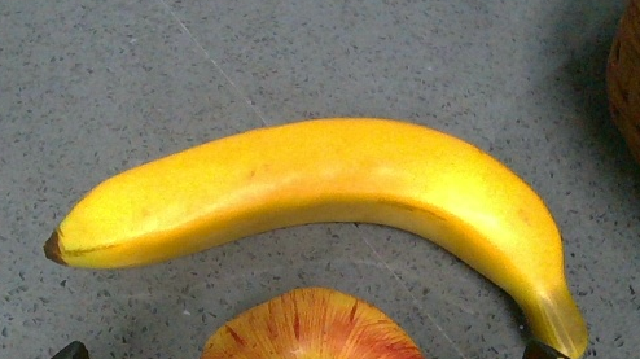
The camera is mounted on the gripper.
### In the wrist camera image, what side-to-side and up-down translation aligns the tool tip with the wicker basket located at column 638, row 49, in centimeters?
right: 14.4, up: 3.3

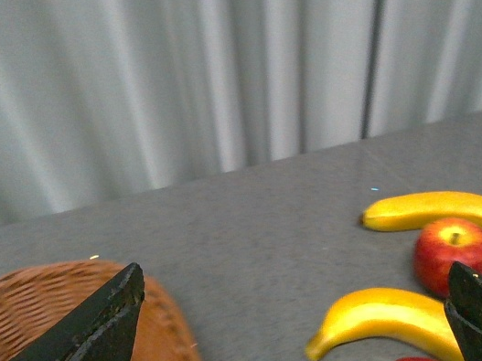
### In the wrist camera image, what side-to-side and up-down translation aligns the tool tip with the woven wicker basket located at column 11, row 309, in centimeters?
left: 22.3, down: 17.9

